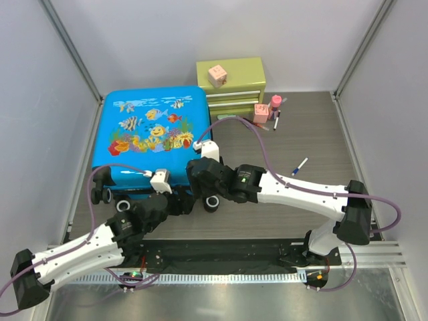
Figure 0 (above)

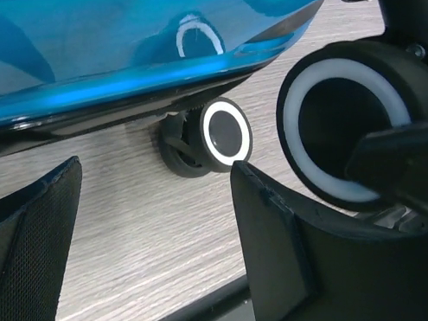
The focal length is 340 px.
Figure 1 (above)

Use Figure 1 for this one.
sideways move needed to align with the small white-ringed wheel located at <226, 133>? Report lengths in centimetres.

Right: 4.6 cm

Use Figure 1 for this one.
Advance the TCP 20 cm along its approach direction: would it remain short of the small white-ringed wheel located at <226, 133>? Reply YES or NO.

NO

